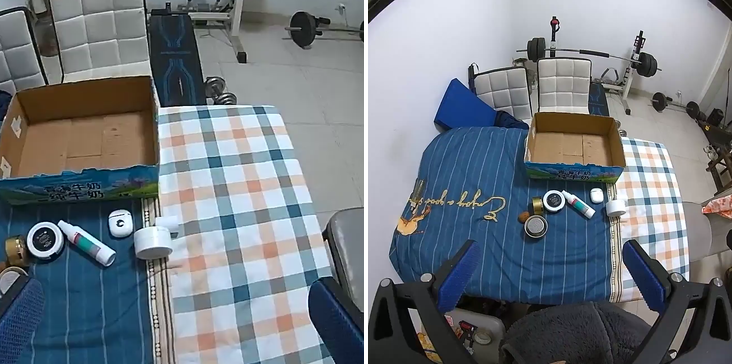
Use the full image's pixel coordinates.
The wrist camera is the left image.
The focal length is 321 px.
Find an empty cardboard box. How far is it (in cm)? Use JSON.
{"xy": [80, 138], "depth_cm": 71.7}
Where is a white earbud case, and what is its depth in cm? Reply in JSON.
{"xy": [120, 222], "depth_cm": 60.2}
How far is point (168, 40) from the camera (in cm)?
183.2
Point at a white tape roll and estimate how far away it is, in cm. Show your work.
Pixel: (154, 240)
Edges: (134, 245), (172, 241)
Span in the image = sqrt((172 - 134)^2 + (245 - 241)^2) = 38 px
Actual span ≈ 6.7 cm
Depth = focal length * actual span / span in the image = 321 * 6.7 / 38 = 56.6 cm
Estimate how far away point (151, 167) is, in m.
0.55
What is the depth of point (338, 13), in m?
2.25
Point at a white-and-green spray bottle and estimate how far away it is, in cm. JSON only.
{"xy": [87, 242], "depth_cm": 56.6}
